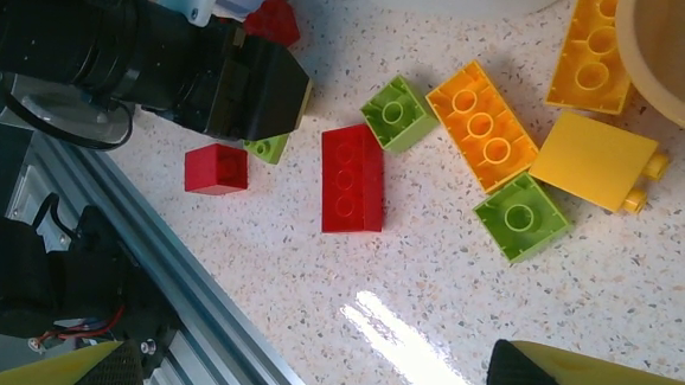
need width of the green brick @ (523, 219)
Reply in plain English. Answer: It measures about 1.2 inches.
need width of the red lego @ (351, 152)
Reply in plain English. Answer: It measures about 1.4 inches.
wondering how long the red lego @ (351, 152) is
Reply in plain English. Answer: My estimate is 2.5 inches.
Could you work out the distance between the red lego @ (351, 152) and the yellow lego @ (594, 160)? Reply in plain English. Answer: Just about 5.1 inches.
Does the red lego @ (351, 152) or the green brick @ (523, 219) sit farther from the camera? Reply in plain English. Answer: The red lego is deeper.
